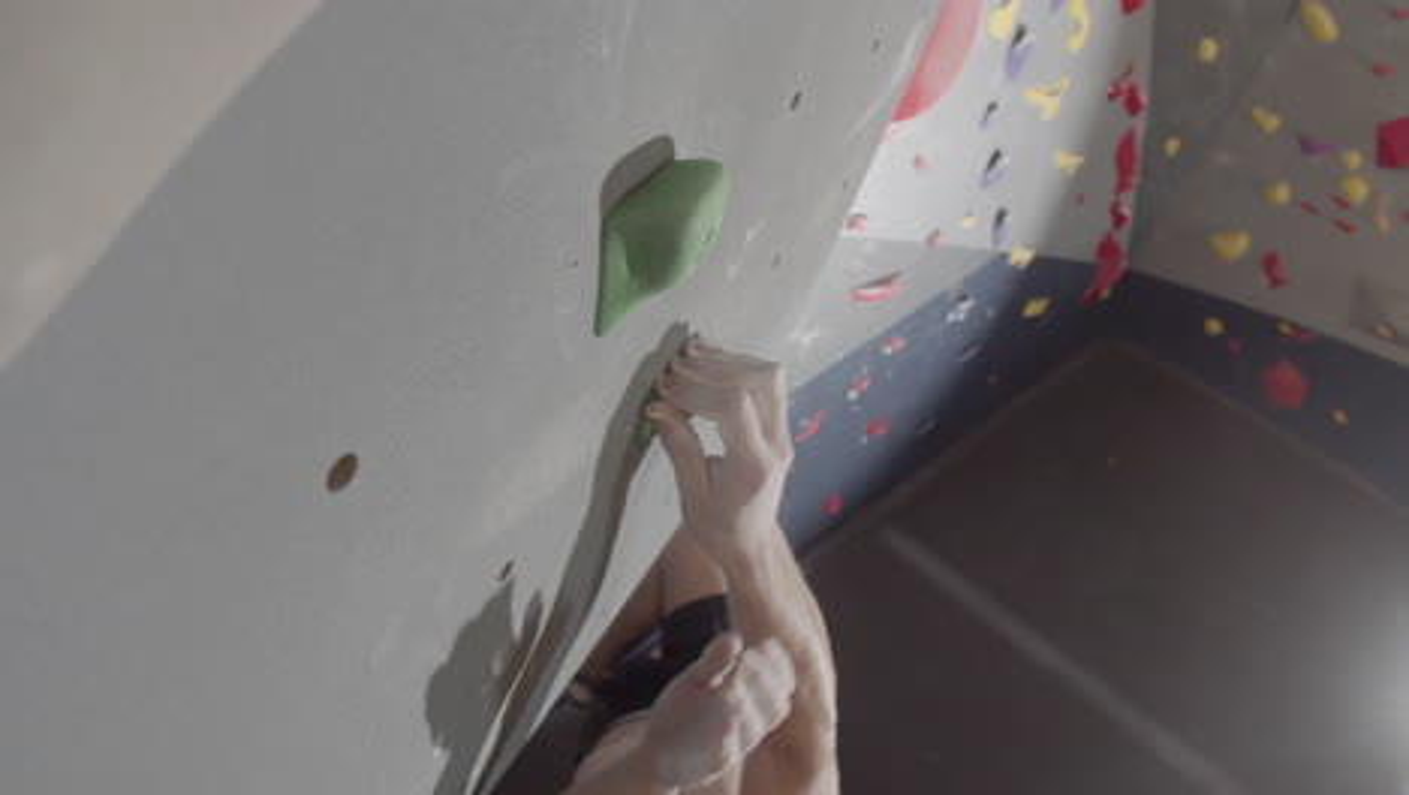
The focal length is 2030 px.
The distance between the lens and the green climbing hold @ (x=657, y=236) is 150.1 cm.
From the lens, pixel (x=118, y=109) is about 101.4 cm away.
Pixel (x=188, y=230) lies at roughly 105.7 cm from the camera.
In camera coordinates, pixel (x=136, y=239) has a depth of 104.0 cm.
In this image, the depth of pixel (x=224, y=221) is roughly 107.0 cm.
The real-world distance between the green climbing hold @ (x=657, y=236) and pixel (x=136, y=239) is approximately 52.8 cm.
